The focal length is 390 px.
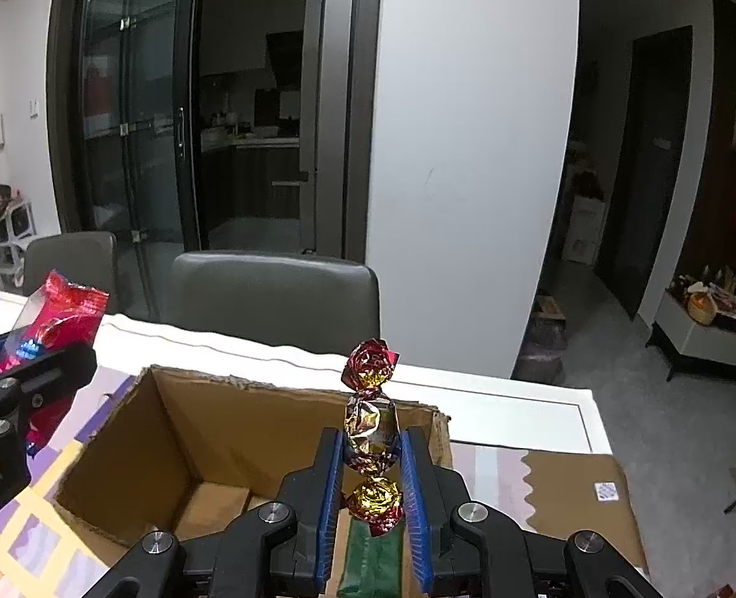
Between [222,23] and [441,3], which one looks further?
[222,23]

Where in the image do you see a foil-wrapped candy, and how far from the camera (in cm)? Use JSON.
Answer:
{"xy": [370, 437], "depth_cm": 11.1}

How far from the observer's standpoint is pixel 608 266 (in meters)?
2.791

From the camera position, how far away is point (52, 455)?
33.5 centimetres

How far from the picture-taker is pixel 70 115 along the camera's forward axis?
1.314 meters

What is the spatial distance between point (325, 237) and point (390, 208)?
0.383 m

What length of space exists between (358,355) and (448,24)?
1.177 metres

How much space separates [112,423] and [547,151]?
1225 millimetres

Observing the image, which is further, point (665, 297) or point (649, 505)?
point (665, 297)

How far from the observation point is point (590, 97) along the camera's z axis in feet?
9.580

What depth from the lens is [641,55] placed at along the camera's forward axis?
2046 millimetres

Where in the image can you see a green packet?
(372,563)

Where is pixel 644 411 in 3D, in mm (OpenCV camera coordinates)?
(1333, 505, 1463)

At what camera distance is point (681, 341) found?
1580 millimetres

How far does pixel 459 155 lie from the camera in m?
1.109

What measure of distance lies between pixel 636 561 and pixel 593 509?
0.083m

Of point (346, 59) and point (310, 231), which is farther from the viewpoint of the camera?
point (310, 231)

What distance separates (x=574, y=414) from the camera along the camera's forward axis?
0.463m

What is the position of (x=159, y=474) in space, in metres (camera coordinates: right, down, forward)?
(-0.184, 0.149, 0.278)
